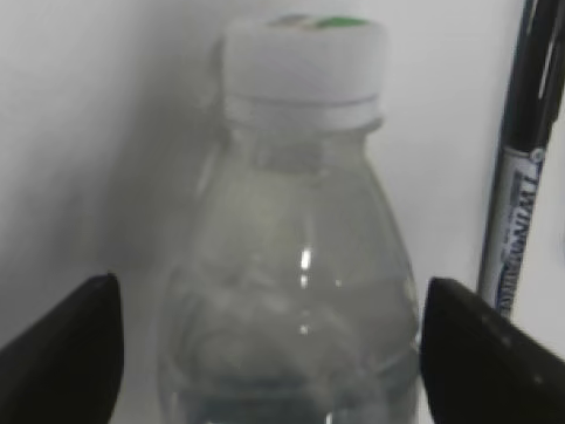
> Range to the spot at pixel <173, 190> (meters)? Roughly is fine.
0.14
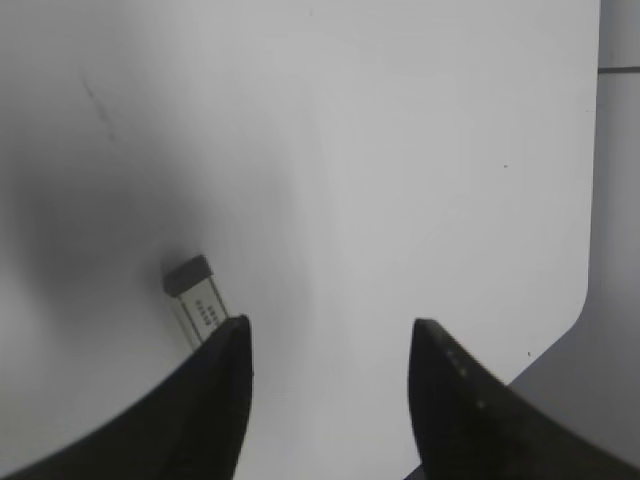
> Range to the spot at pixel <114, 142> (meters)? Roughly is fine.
0.15
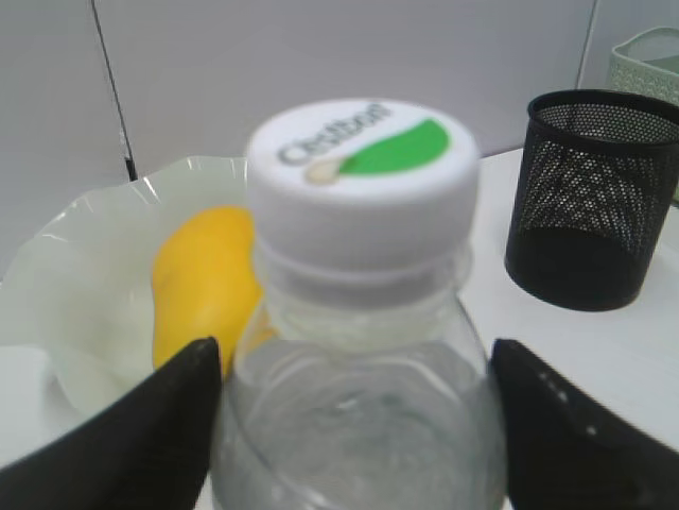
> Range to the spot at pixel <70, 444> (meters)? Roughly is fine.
0.08
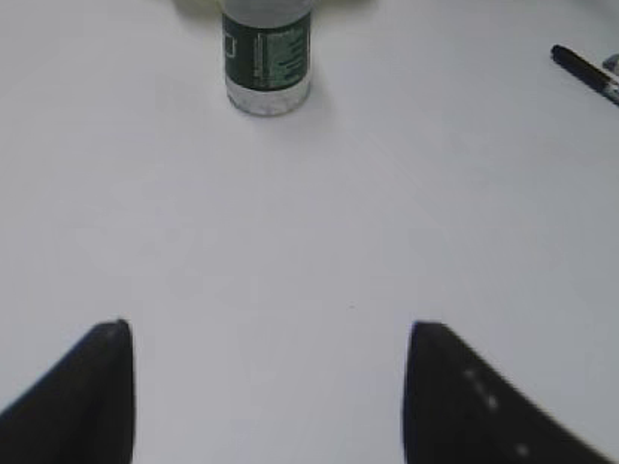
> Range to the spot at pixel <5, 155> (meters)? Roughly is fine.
0.47
